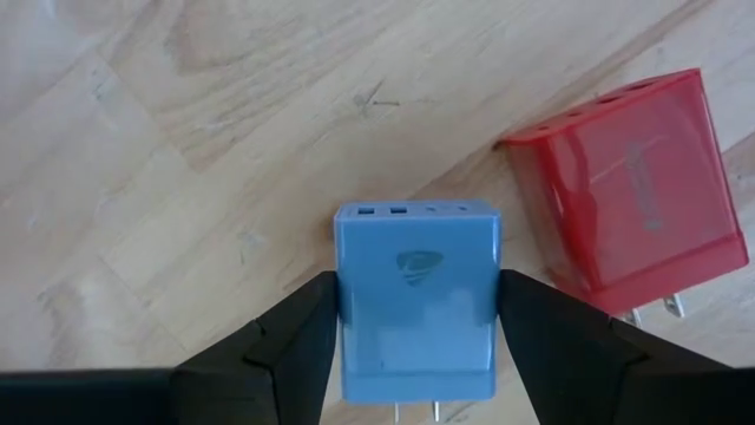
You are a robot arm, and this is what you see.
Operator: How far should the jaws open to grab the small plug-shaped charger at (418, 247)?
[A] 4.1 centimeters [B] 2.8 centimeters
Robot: [A]
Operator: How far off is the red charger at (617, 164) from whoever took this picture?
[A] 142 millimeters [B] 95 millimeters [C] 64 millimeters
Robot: [B]
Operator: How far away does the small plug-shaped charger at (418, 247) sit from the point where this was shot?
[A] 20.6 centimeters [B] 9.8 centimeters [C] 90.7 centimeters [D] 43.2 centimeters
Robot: [B]
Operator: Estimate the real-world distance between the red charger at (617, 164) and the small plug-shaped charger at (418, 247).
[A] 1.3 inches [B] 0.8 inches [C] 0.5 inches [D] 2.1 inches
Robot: [D]
